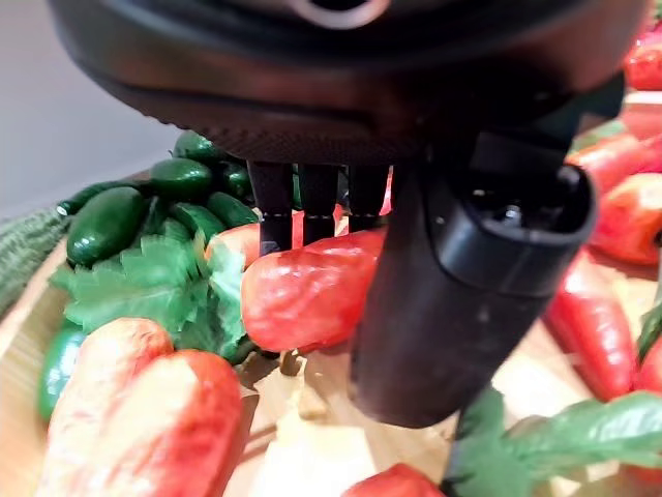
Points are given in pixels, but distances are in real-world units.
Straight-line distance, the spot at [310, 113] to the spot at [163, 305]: 15.0 cm.
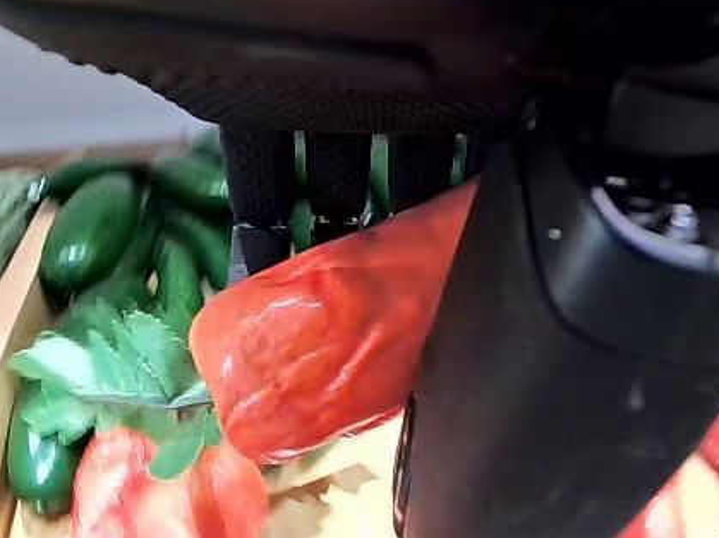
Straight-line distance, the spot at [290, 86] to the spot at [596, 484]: 6.7 cm.
